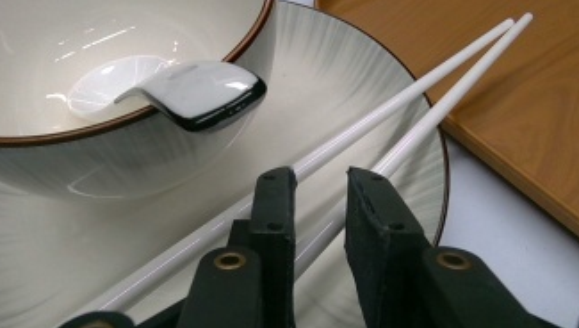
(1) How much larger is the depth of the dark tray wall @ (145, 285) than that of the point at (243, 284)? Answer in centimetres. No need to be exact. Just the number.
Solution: not in view
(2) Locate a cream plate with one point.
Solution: (11, 239)
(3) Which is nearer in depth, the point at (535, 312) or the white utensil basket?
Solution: not in this picture
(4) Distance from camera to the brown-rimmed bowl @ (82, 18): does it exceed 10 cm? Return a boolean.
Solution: true
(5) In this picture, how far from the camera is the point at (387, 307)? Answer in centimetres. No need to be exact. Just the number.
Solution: 7
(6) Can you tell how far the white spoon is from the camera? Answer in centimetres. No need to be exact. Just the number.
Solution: 7
